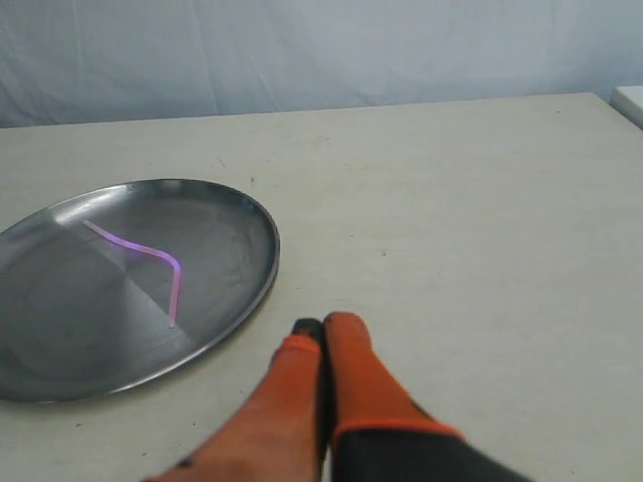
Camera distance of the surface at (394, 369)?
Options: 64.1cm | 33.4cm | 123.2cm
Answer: 33.4cm
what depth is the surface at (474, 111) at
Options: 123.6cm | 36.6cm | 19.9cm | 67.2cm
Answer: 67.2cm
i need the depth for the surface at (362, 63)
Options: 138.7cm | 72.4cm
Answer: 72.4cm
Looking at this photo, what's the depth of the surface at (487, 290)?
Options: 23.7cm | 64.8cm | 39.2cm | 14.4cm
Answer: 39.2cm
